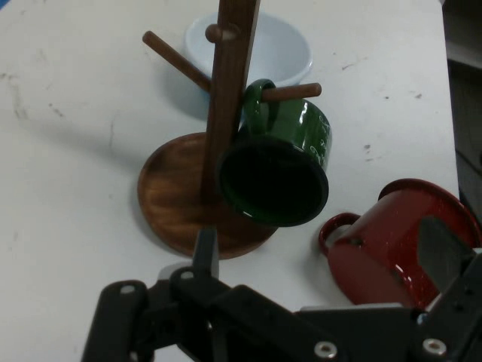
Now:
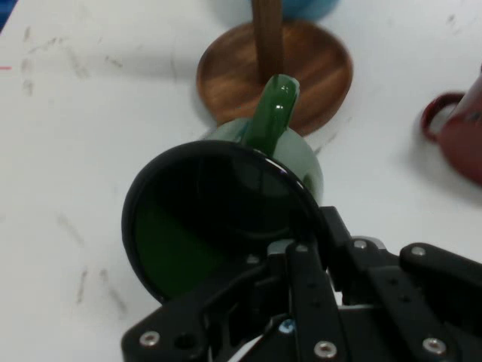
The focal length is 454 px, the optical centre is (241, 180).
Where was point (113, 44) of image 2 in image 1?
[60, 93]
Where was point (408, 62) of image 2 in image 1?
hidden
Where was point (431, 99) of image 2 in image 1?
[333, 215]
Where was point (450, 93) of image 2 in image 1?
[350, 213]
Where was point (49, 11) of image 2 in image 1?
[7, 47]
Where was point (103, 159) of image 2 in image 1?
[15, 202]
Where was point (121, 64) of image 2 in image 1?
[62, 114]
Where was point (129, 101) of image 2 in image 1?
[59, 151]
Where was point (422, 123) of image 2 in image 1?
[320, 235]
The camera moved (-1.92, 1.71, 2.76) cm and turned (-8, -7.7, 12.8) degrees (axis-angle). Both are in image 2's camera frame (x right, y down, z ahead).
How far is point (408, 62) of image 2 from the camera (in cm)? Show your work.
Same point in image 1: hidden, so can't triangulate
Estimated depth ≈ 43.9 cm
